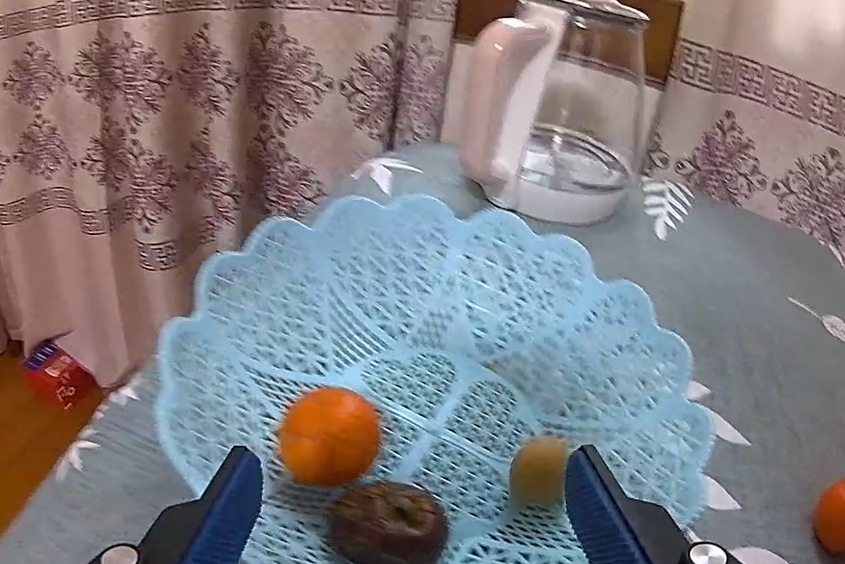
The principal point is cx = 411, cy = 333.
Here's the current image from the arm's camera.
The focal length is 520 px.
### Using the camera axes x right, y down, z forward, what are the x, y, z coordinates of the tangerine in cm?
[-2.9, 4.1, 18.0]

